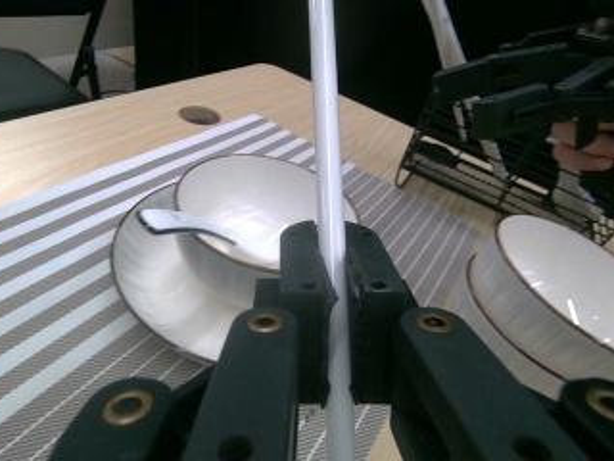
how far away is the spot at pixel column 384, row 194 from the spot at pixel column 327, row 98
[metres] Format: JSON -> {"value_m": 0.354}
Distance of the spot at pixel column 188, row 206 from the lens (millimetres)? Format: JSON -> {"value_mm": 248}
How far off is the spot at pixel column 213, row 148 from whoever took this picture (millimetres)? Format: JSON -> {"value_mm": 433}
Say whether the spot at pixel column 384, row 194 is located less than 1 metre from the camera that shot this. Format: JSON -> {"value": true}
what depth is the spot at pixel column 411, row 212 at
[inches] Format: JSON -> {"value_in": 17.1}
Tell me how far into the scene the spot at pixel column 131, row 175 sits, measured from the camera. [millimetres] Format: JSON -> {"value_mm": 363}
